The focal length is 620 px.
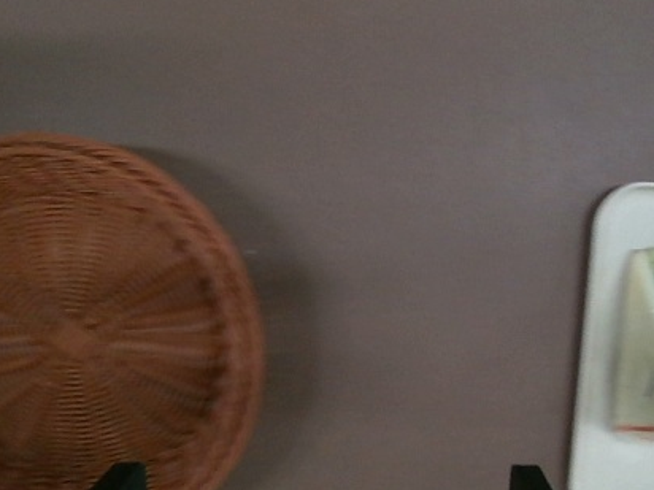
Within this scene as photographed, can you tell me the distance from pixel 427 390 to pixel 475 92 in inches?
8.89

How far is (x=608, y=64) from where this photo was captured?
434mm

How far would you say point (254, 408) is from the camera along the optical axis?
0.426 m

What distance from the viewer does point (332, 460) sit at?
1.558 feet

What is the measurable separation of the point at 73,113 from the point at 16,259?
115 millimetres

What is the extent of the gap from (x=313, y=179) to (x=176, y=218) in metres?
0.105

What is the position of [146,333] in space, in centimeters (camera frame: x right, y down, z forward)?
(-13.2, 6.6, 46.3)

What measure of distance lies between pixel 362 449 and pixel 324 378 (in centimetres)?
6.4

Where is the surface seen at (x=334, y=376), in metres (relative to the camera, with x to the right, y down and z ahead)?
(0.006, 0.101, 0.470)

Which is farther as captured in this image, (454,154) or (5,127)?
(5,127)

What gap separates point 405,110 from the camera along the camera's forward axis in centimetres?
45.1

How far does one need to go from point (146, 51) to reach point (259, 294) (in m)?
0.194

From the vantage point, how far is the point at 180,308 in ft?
1.506

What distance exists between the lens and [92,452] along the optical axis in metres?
0.477

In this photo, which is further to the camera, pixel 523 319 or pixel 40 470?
pixel 40 470

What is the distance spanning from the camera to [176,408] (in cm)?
46.7

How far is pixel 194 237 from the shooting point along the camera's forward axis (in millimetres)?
411

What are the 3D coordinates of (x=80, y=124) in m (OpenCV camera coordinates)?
(-0.181, -0.088, 0.473)

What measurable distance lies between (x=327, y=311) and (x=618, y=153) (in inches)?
9.64

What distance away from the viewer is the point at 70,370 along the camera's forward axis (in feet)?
1.555

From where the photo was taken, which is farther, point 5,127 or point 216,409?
point 5,127
